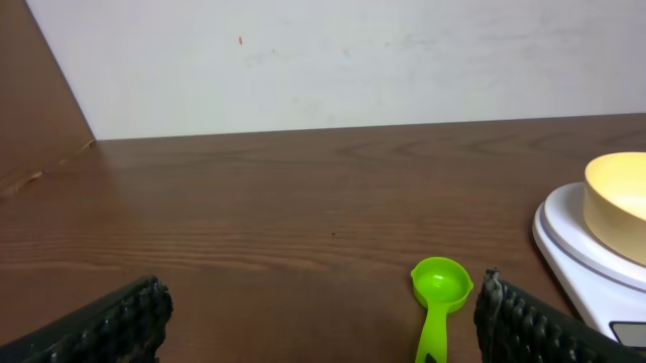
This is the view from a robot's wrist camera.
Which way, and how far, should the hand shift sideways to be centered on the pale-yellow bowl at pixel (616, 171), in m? right 0.265 m
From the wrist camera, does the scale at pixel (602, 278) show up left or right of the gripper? right
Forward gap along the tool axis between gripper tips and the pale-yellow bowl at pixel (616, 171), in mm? 199 mm
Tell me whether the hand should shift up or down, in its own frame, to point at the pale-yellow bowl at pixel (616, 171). down
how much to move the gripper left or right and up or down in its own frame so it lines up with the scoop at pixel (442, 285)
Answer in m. right 0.100 m, down 0.129 m
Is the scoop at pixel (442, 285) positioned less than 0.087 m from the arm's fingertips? no
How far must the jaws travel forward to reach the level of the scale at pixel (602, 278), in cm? 12.6 cm
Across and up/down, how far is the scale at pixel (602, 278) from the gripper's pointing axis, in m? right 0.219 m, down 0.109 m
